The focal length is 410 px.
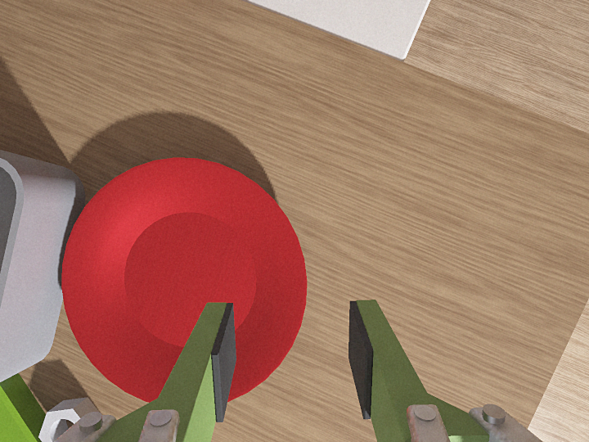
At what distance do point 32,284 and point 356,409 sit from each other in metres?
0.266

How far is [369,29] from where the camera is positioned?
0.317m

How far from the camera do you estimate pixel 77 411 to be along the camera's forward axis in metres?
0.327

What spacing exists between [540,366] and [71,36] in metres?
0.457

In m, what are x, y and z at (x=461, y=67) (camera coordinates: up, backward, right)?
(0.365, -0.969, 0.398)

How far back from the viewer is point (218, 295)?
1.077ft

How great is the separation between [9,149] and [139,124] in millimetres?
116

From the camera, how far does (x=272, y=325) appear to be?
315 mm

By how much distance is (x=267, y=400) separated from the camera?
1.088 feet

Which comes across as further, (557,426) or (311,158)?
(557,426)

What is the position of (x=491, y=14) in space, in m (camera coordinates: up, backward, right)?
(0.487, -0.959, 0.464)

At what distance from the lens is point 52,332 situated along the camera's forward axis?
34.3cm

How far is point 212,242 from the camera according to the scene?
12.89 inches

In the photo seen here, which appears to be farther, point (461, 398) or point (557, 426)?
point (557, 426)

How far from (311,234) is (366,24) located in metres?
0.170

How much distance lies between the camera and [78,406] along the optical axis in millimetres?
331

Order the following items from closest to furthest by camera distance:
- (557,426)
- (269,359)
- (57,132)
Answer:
(269,359) → (57,132) → (557,426)
